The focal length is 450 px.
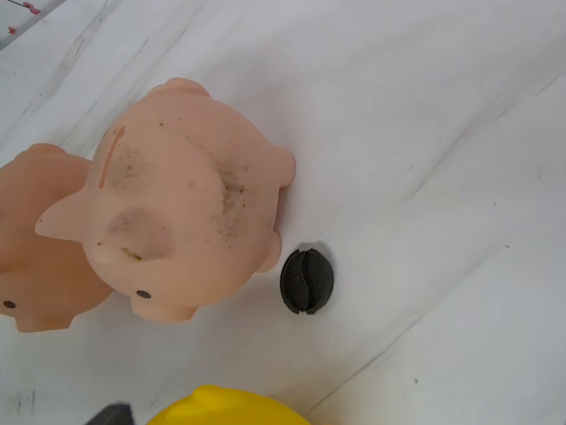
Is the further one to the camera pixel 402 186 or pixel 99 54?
pixel 99 54

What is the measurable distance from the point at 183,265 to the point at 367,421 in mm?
118

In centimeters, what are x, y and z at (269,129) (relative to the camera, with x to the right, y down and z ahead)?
(-0.8, -5.5, 31.2)

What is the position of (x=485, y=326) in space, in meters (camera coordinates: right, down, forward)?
(0.095, 0.049, 0.200)

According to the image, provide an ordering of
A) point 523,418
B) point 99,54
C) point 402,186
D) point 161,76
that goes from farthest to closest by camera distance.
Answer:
point 99,54 → point 161,76 → point 402,186 → point 523,418

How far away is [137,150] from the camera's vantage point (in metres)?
0.226

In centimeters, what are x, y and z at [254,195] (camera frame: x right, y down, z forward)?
(-1.4, -1.0, 24.3)

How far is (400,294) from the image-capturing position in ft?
0.755

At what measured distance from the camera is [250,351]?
0.950 feet

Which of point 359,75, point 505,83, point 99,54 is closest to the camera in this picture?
point 505,83

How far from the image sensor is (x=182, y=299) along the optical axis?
23.7 centimetres

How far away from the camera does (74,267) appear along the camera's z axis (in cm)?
31.0

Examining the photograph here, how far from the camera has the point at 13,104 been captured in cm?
61.2

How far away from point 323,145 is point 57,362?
1.015 feet

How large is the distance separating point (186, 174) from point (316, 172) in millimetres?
88

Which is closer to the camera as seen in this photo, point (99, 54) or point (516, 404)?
point (516, 404)

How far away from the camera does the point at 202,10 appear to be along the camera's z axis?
0.387 meters

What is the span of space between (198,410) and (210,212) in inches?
3.26

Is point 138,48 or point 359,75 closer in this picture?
point 359,75

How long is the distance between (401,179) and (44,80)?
49.0 centimetres

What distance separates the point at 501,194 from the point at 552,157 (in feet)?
0.090

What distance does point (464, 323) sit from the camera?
206mm

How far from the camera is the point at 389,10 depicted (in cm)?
26.3
